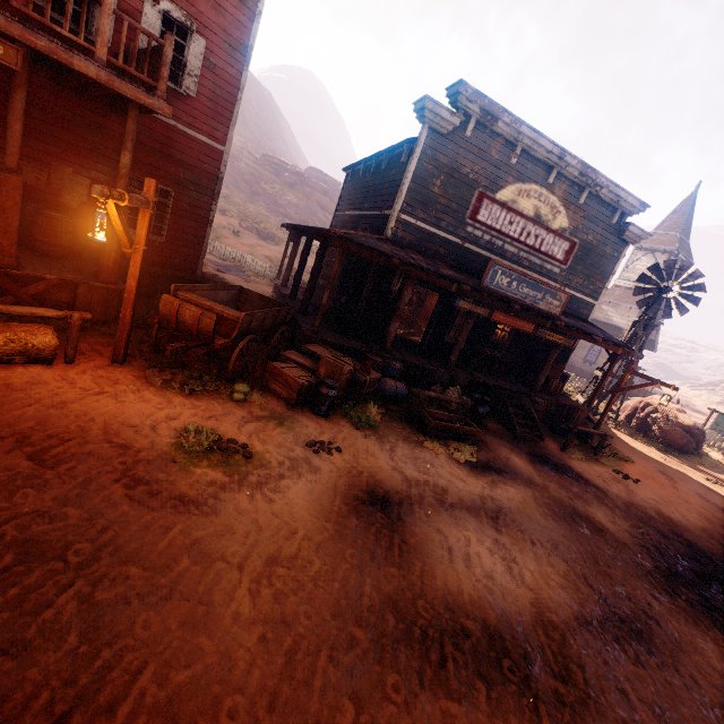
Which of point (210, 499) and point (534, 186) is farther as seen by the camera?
point (534, 186)

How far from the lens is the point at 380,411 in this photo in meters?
9.20

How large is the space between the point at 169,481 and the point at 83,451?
1.13 meters

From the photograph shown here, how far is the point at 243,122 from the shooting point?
6303 centimetres

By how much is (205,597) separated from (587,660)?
14.4 ft

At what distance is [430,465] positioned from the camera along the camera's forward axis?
7.42 metres

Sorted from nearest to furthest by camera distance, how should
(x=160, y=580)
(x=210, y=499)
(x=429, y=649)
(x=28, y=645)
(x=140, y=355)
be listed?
(x=28, y=645)
(x=160, y=580)
(x=429, y=649)
(x=210, y=499)
(x=140, y=355)

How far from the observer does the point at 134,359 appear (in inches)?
284

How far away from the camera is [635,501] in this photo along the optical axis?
959 cm

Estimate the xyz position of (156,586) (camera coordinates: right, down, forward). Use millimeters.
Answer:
(-1887, 2063, 3326)

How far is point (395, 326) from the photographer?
10711 millimetres

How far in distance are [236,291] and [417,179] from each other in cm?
652

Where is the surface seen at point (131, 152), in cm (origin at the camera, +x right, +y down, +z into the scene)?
(-472, -430, 743)

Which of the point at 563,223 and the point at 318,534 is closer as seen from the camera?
the point at 318,534

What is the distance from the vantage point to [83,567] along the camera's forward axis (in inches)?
129

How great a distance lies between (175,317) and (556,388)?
45.6ft

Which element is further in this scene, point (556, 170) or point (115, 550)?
point (556, 170)

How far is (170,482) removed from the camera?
4.57 m

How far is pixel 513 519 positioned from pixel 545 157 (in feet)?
38.2

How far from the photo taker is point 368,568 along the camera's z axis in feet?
14.3

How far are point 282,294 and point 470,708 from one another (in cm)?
1438

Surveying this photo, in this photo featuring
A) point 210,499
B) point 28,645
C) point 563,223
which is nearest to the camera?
point 28,645

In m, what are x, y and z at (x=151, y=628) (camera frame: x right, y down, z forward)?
(-1.75, 2.21, 3.00)
